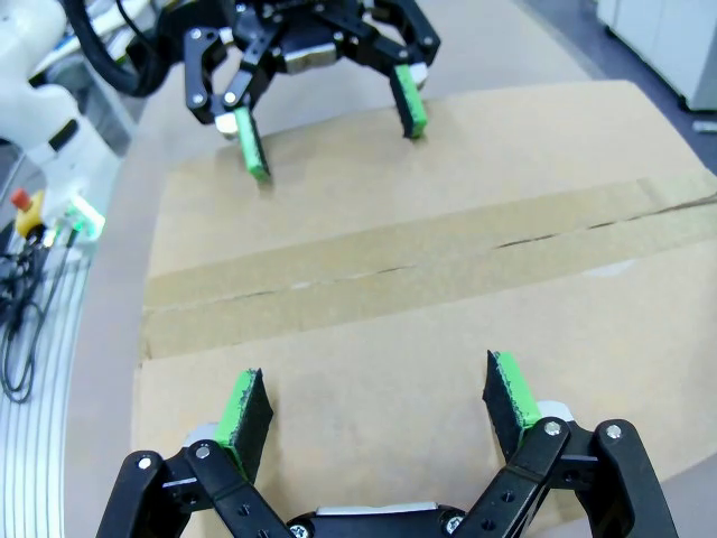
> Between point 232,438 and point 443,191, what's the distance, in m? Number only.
0.154
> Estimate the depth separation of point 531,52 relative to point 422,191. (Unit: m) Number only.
0.239
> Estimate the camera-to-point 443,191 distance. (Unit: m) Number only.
0.203
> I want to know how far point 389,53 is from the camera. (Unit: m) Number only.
0.207
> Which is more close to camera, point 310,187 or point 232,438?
point 232,438
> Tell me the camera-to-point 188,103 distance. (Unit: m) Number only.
0.196
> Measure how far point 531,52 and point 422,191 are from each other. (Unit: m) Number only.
0.395
